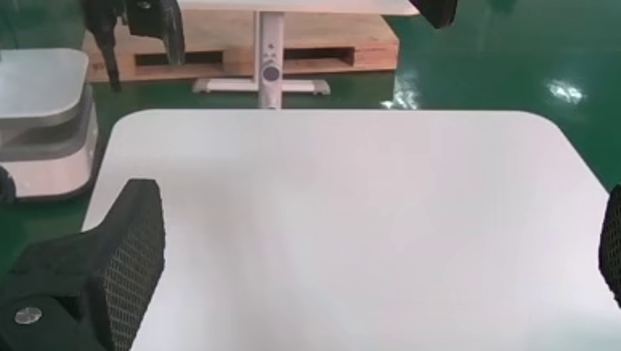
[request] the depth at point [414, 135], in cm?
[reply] 89 cm
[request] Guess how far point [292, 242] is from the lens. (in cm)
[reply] 73 cm
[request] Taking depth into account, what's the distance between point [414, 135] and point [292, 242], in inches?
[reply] 10 in
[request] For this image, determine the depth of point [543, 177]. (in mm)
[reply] 807 mm
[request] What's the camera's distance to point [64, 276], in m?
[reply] 0.11 m
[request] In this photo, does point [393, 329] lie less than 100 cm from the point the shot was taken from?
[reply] Yes
